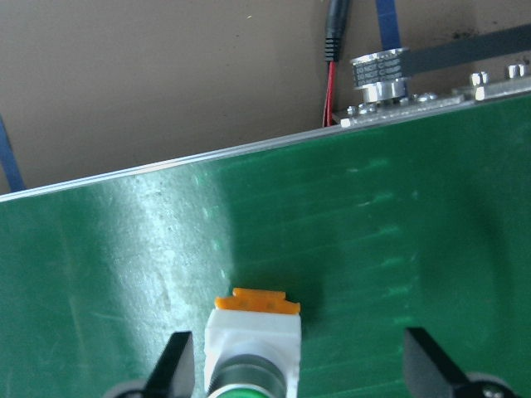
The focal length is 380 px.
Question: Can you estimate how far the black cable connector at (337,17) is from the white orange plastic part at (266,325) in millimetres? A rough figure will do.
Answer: I get 159 millimetres.

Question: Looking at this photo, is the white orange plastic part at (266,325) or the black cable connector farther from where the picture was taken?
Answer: The black cable connector, by depth.

